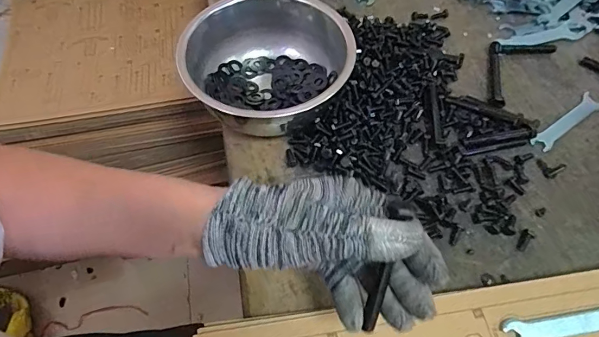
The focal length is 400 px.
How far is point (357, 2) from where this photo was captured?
54.0cm

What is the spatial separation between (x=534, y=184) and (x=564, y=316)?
12.5 centimetres

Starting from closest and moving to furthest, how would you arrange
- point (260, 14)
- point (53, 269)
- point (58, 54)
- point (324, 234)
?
point (324, 234) → point (260, 14) → point (58, 54) → point (53, 269)

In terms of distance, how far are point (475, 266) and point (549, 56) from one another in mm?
293

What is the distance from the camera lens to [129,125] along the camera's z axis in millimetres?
628

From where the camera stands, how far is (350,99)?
423mm

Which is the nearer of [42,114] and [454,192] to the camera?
[454,192]

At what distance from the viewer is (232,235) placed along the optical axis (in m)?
0.23

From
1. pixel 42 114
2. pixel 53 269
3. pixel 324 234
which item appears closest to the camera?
pixel 324 234

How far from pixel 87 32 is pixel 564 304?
0.77 m

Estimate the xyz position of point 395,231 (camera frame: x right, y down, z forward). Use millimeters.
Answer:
(51, 34, 220)

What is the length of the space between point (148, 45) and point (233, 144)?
377 mm

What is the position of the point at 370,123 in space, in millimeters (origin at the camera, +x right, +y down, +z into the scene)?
(73, -47, 419)

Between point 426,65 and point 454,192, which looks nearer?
point 454,192

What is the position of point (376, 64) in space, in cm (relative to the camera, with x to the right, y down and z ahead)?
(8.7, -11.7, 45.6)

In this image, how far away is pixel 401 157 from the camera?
1.335ft

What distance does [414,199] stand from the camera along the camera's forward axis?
1.260 feet

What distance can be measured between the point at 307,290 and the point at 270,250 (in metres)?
0.14

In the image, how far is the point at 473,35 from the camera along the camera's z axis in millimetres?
511

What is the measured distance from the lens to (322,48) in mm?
450

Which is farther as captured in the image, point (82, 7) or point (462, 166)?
point (82, 7)

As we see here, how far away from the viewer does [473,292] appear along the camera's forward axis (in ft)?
1.09

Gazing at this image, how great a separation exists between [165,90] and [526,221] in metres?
0.51
